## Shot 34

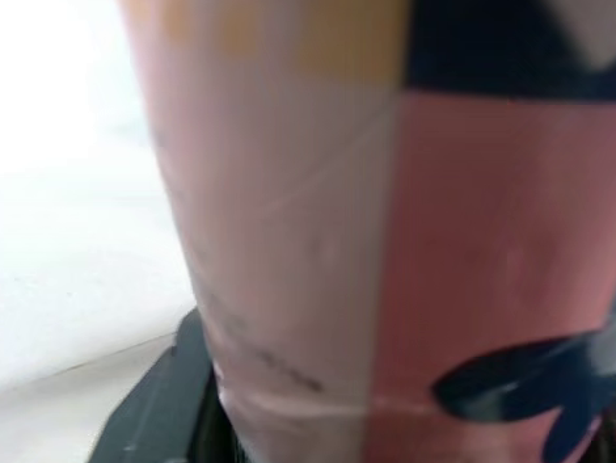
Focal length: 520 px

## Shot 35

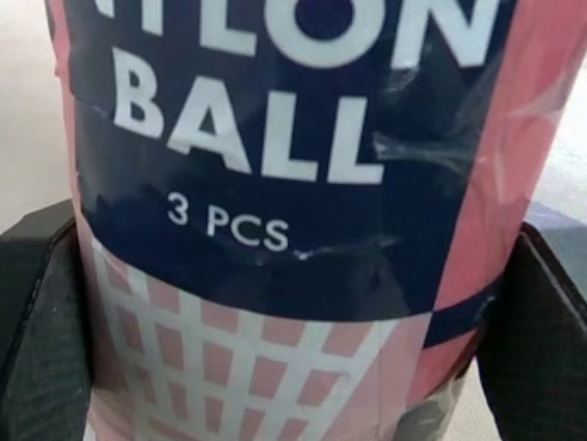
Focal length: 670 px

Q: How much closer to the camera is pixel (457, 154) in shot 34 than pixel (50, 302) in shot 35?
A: 2.8 centimetres
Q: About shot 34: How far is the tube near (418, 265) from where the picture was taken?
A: approximately 4.8 centimetres
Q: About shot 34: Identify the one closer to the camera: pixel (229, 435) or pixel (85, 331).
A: pixel (229, 435)
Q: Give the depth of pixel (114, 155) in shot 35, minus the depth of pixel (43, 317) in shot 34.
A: -7.6 centimetres
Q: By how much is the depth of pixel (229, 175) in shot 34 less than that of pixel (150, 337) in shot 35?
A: 2.1 centimetres
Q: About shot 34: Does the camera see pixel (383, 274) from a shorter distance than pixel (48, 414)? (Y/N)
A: Y
